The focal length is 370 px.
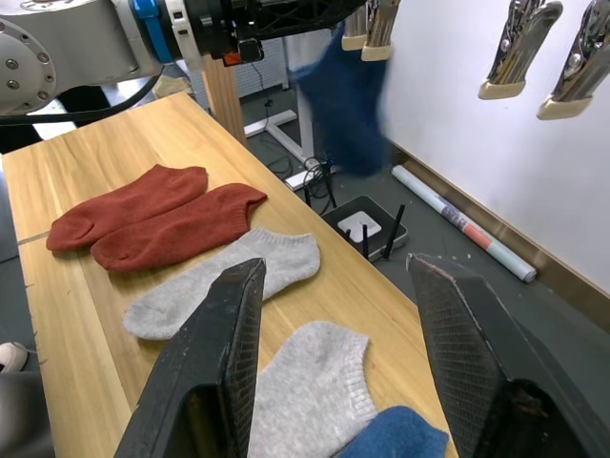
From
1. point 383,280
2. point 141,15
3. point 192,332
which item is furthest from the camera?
point 383,280

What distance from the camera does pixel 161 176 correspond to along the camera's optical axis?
468mm

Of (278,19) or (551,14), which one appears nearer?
(551,14)

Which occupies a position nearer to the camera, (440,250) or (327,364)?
(327,364)

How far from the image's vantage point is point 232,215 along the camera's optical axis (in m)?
0.413

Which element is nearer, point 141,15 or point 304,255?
point 141,15

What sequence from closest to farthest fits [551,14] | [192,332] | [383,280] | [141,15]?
[192,332] → [551,14] → [141,15] → [383,280]

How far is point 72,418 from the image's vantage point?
10.85 inches

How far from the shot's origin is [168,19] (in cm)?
23.2

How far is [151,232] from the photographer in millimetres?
395

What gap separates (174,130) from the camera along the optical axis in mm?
567

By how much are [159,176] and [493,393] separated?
470mm

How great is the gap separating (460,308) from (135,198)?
1.424 feet

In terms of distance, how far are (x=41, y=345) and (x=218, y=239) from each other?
18.0 centimetres

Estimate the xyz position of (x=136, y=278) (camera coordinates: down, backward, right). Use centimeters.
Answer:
(5.2, -36.8, -16.7)

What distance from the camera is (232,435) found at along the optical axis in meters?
0.064

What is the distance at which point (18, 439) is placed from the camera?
31.5cm

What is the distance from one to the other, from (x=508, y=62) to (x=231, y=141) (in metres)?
0.414

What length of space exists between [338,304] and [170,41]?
23.8 centimetres

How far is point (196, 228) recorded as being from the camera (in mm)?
399

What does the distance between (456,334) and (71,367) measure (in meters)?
0.335

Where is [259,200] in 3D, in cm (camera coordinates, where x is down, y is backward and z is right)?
(-2.8, -43.4, -5.4)

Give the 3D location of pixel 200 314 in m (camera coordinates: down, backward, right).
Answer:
(0.017, -0.072, -0.020)
